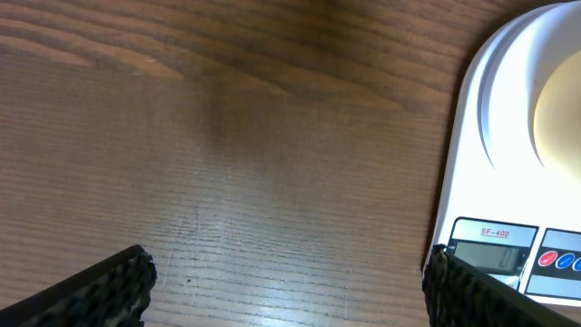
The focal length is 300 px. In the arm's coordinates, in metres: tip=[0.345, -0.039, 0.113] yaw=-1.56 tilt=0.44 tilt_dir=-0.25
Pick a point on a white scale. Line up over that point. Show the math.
White scale: pixel (509, 221)
Going straight down, the gripper lands at: (271, 204)
Gap right in the picture ≈ 0.172 m
Gap up in the picture ≈ -0.010 m
Picture right, in the arm's axes = (cos(yaw), sin(yaw)) = (cos(-1.56), sin(-1.56)) = (0.011, -1.000)
Picture up, in the arm's axes = (-sin(yaw), cos(yaw)) = (1.000, 0.011)
Move = gap right · picture right + gap up · picture up = 0.172 · (0.011, -1.000) + (-0.010) · (1.000, 0.011) = (-0.008, -0.172) m
Goal = tip + move = (0.345, -0.039) + (-0.008, -0.172) = (0.337, -0.211) m
Length of the move = √((-0.008)² + (-0.172)²) = 0.172 m
Already lined up (within 0.02 m)? 0.172 ≥ 0.02, so no
